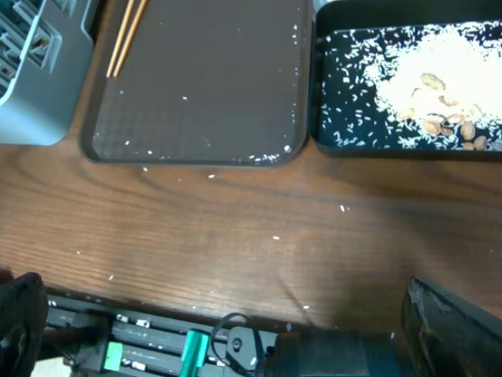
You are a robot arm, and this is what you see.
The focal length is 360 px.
Query: How far forward of the tool tip is the black tray at (347,114), along the tool axis? Report lengths in centimeters. Roughly is fine. Number only.
Result: 32
Query: Tell me whether the black tray at (347,114) is left or right of the end effector.
Result: right
